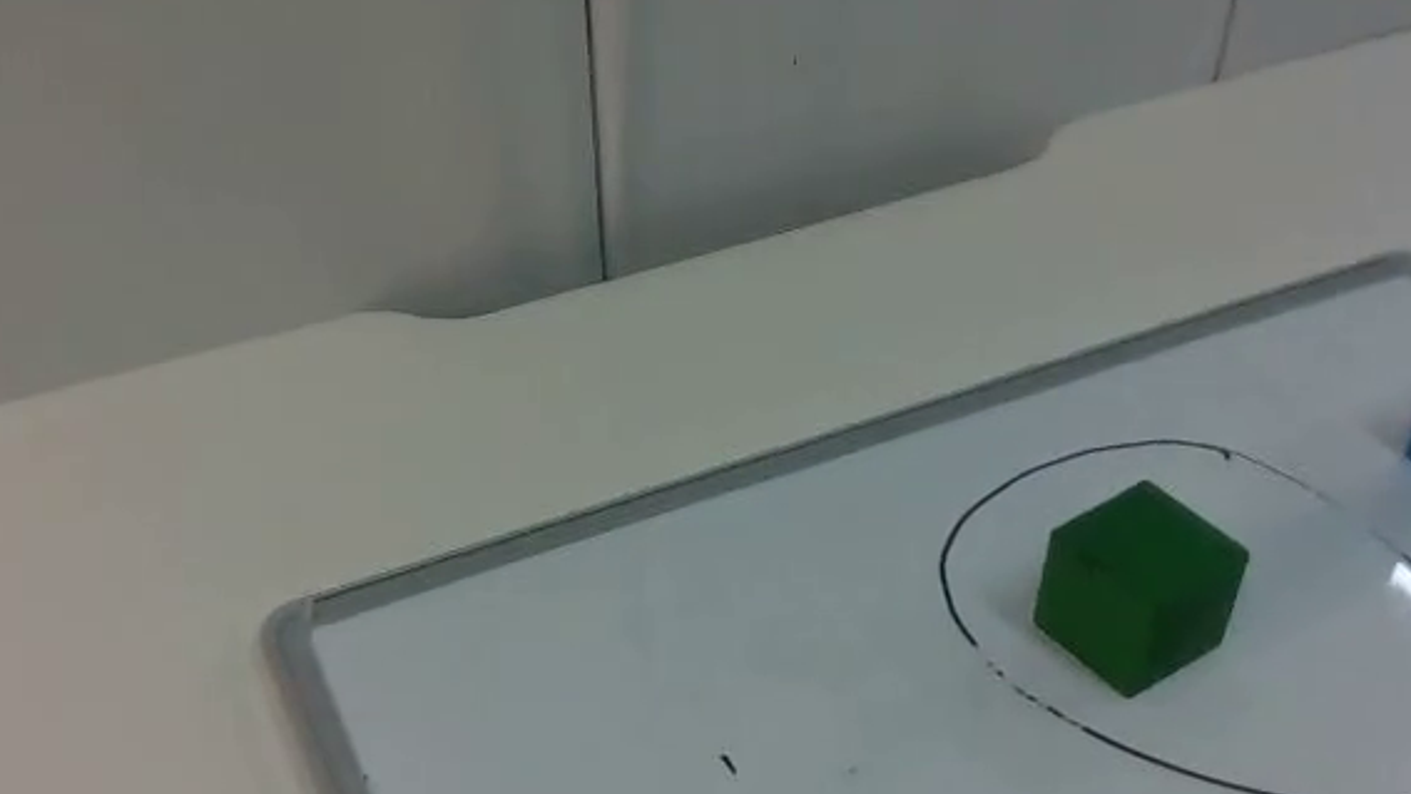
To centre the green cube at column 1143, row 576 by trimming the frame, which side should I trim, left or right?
Left.
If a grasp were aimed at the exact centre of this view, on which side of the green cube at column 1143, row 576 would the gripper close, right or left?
Left.
